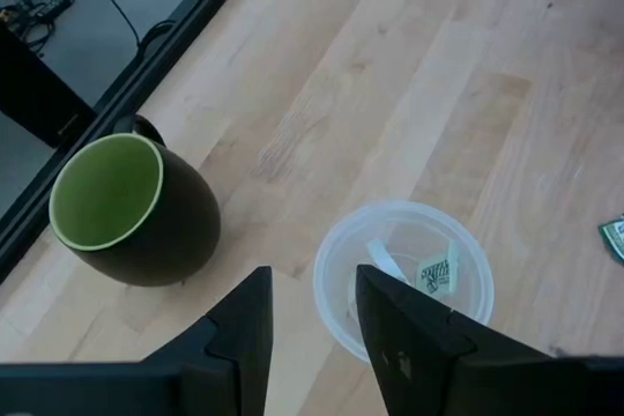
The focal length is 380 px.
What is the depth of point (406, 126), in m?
0.334
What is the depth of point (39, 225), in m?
0.371
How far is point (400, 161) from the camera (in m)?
0.321
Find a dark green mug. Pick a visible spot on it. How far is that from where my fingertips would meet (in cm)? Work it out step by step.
Where the fingertips would meet: pixel (311, 277), depth ~ 11.0 cm
Dark green mug: pixel (108, 201), depth ~ 27.6 cm
Forward = object depth - fingertip depth = 27.6 - 11.0 = 16.6 cm
Right of the fingertips ~ -13.5 cm
Down from the fingertips ~ -2.7 cm
Distance = sqrt(forward**2 + right**2 + down**2) = sqrt(16.6**2 + (-13.5)**2 + (-2.7)**2) = 21.6 cm
